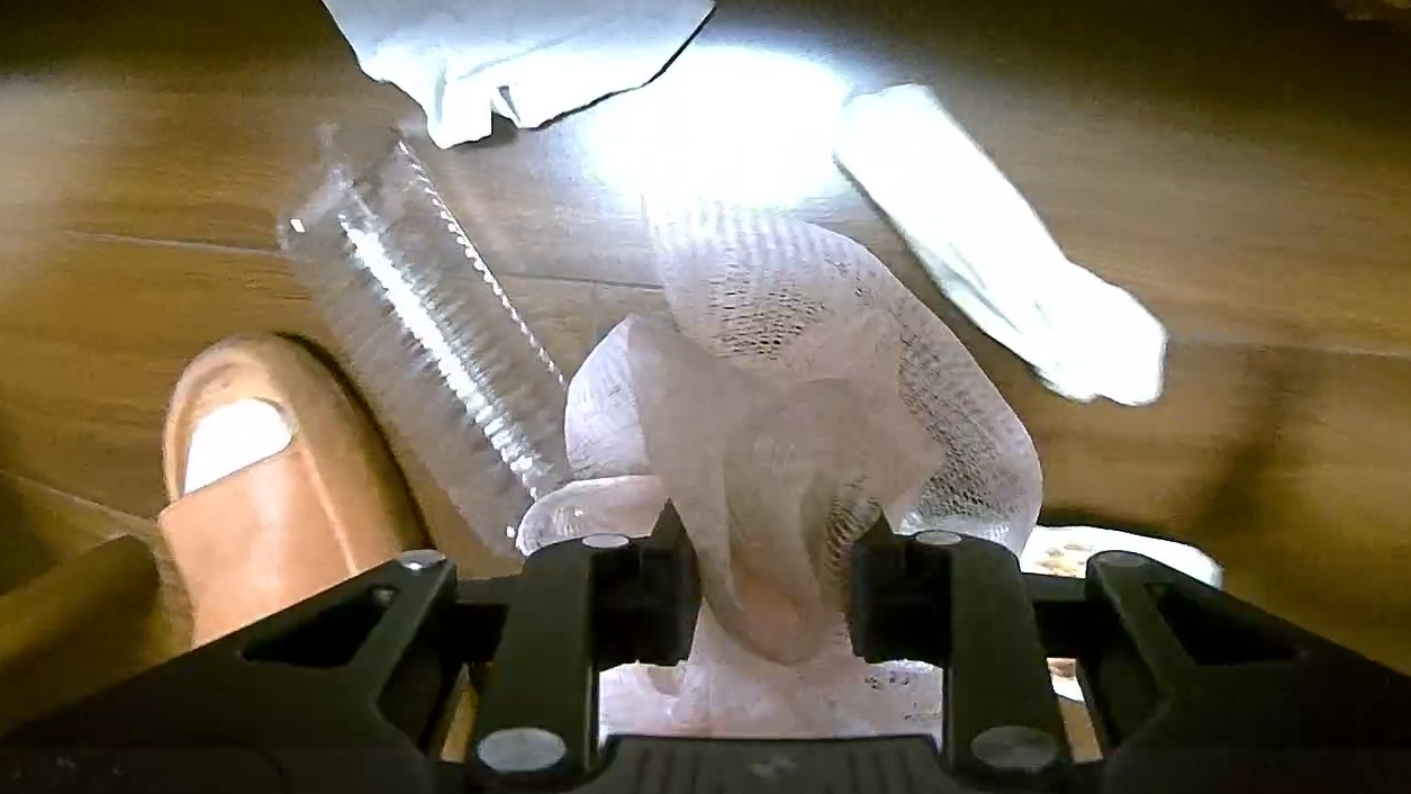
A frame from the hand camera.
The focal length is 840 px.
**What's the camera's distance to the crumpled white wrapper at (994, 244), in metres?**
~0.290 m

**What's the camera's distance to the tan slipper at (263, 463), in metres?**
~0.274 m

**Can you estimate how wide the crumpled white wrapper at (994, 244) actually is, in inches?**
~1.7 in

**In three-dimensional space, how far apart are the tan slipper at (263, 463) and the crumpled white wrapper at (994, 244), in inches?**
~11.2 in

